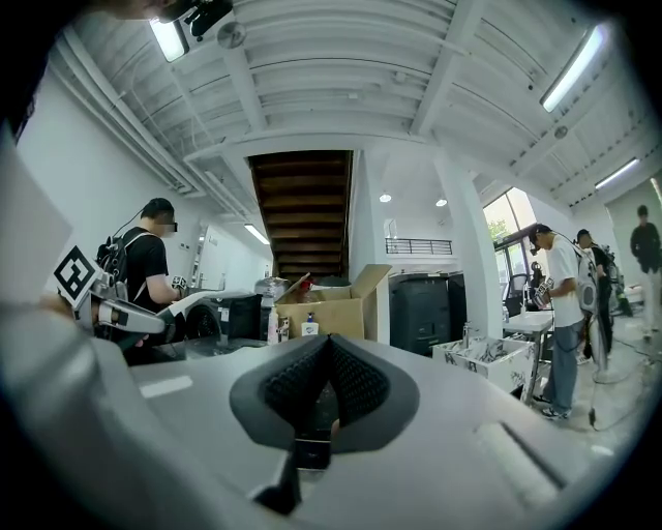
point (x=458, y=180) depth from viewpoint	1.15 m
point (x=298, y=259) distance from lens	2.79 m
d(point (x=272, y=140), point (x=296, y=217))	1.11 m
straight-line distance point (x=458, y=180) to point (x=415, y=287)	1.11 m
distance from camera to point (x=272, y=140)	1.31 m
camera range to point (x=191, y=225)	2.10 m
